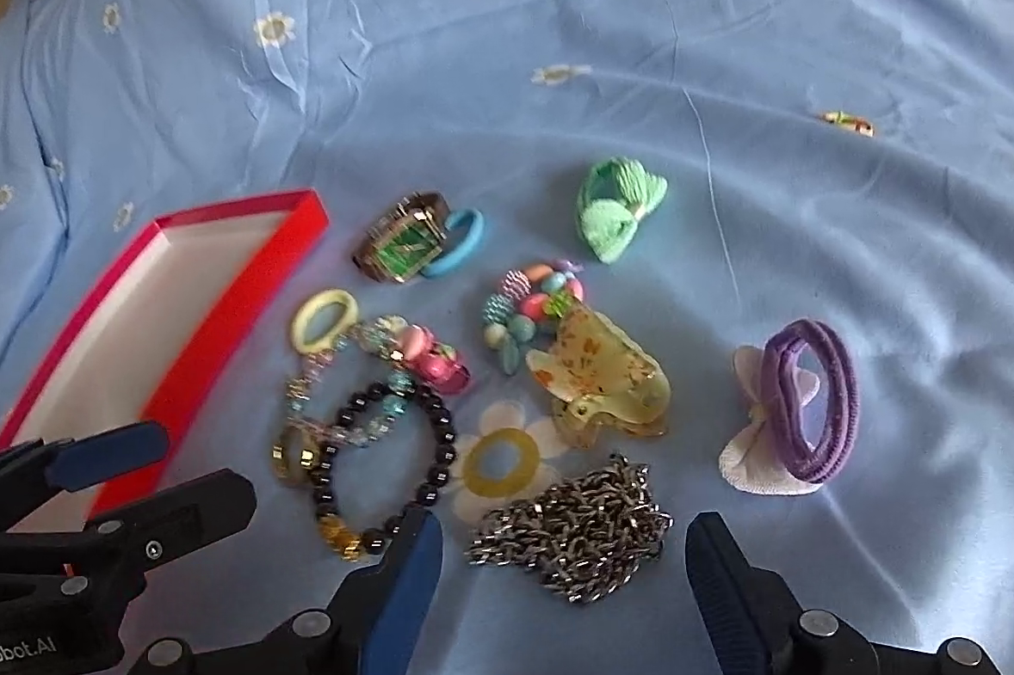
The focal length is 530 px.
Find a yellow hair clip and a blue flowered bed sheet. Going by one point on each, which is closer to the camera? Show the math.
Yellow hair clip: pixel (602, 379), depth ≈ 15.0 cm
Blue flowered bed sheet: pixel (720, 52), depth ≈ 30.8 cm
Depths: 15.0 < 30.8
Answer: yellow hair clip
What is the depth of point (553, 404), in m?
0.174
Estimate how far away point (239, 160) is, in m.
0.440
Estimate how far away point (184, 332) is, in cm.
26.9
